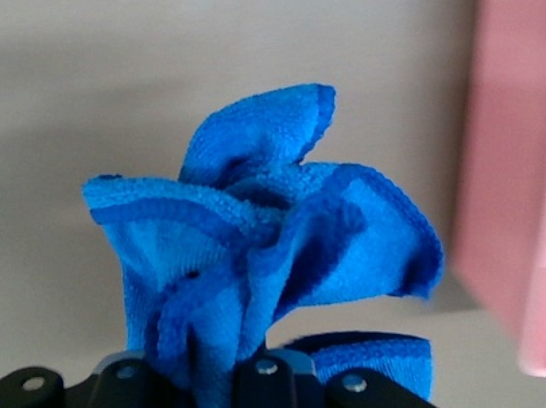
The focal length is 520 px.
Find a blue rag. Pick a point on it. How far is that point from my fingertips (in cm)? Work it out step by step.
Where the fingertips would meet: pixel (215, 326), depth ~ 16.4 cm
Blue rag: pixel (260, 234), depth ~ 13.1 cm
Forward = object depth - fingertip depth = 13.1 - 16.4 = -3.3 cm
Right of the fingertips ~ 1.4 cm
Down from the fingertips ~ -3.5 cm
Total distance = sqrt(forward**2 + right**2 + down**2) = sqrt((-3.3)**2 + 1.4**2 + (-3.5)**2) = 5.0 cm
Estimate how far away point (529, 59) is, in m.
0.288
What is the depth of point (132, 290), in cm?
14.8
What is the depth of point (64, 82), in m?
0.301
